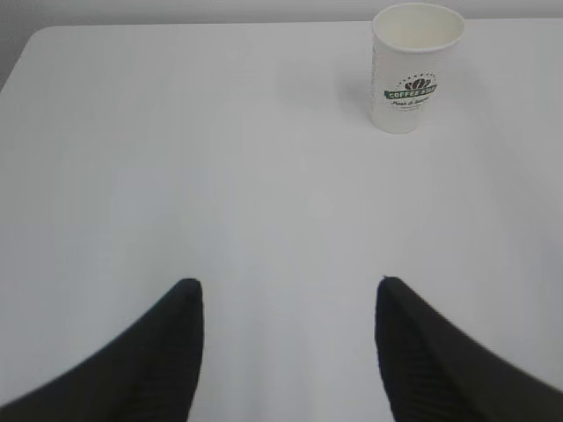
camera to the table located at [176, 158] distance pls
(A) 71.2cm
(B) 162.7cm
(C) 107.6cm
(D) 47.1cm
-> (D) 47.1cm
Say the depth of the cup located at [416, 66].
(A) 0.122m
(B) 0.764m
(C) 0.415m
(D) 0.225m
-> (C) 0.415m
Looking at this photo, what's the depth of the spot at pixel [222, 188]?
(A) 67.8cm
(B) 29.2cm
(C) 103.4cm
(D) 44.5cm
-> (D) 44.5cm
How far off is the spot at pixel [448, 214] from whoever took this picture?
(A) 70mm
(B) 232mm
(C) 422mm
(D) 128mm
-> (C) 422mm
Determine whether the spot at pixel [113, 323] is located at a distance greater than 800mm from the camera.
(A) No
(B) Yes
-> (A) No
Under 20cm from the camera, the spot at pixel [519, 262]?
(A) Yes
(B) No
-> (B) No
